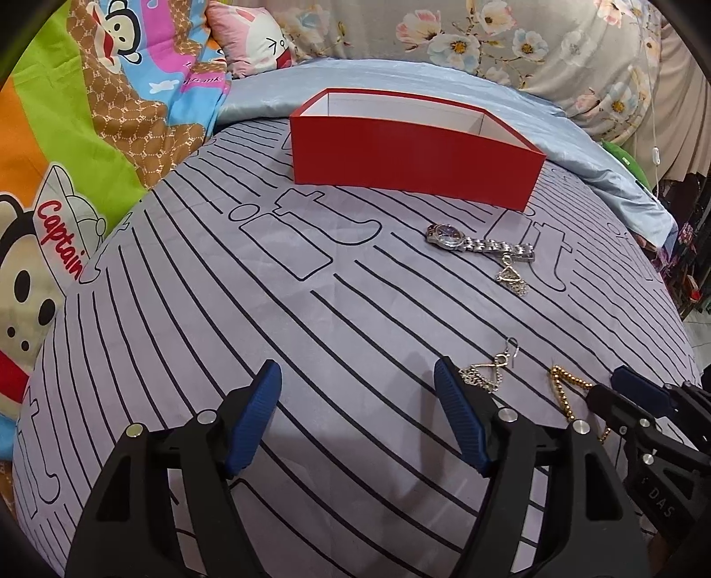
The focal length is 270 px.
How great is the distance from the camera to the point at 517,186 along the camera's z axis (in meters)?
0.209

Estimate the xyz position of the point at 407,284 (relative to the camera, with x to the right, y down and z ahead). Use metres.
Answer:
(0.031, -0.003, 0.164)

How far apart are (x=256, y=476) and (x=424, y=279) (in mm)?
143

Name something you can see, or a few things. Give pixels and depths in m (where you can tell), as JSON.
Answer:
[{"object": "pink pillow", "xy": [253, 40]}, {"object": "bright cartoon blanket", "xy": [66, 155]}, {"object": "pale blue quilt", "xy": [510, 102]}, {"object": "red box", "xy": [413, 155], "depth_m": 0.203}, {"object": "silver watch", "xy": [475, 244], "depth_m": 0.187}, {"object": "silver drop earring", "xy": [489, 369], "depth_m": 0.129}]

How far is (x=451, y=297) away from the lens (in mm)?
159

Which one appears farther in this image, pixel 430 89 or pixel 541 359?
pixel 430 89

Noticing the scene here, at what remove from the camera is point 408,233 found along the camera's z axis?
19.4cm

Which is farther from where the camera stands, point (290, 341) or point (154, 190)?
point (154, 190)

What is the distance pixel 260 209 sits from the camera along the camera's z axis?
20.6 centimetres

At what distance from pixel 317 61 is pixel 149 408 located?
1.197 meters

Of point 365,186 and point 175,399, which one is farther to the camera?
point 365,186

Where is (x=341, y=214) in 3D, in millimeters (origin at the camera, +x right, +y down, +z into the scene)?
(-11, -57, 204)

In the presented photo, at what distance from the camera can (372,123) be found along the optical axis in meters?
0.184

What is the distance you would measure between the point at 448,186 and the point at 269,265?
166 mm

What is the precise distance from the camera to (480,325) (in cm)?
14.7

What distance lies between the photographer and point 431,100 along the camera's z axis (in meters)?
0.301

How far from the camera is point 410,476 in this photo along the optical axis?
95mm

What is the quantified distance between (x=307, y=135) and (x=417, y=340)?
17.6 cm
